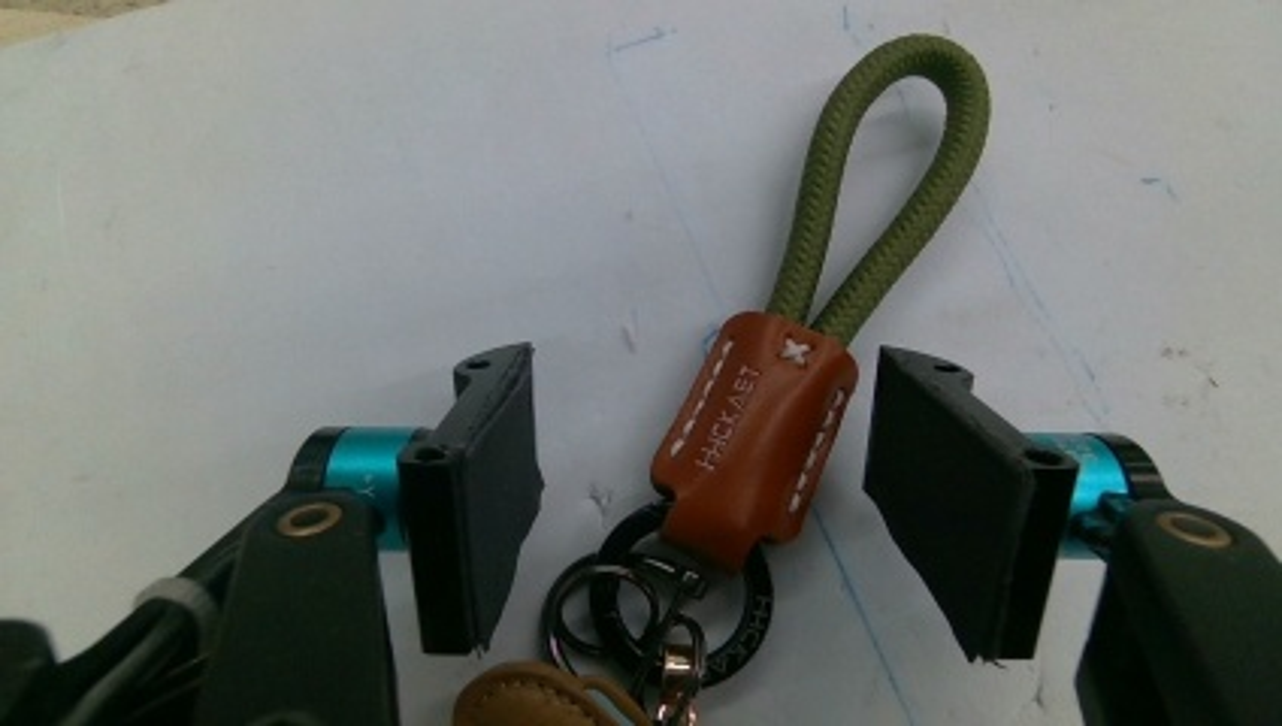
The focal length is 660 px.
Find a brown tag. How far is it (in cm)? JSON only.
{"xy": [745, 446], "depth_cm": 9.9}
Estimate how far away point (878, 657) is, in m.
0.102
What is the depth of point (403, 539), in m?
0.073
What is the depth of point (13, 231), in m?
0.127
